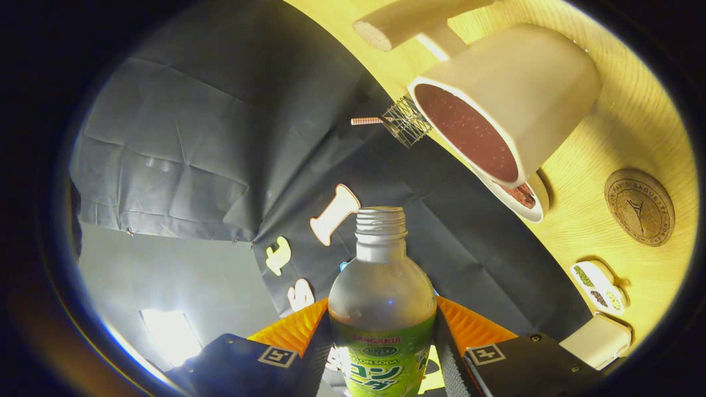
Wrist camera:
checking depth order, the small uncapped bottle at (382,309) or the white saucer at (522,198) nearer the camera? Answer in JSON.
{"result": "small uncapped bottle"}
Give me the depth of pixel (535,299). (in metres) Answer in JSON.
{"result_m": 0.355}
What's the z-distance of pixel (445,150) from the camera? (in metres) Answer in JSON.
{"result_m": 0.652}
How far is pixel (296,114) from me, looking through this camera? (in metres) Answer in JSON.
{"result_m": 0.897}
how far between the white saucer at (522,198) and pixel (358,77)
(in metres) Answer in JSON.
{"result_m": 0.854}
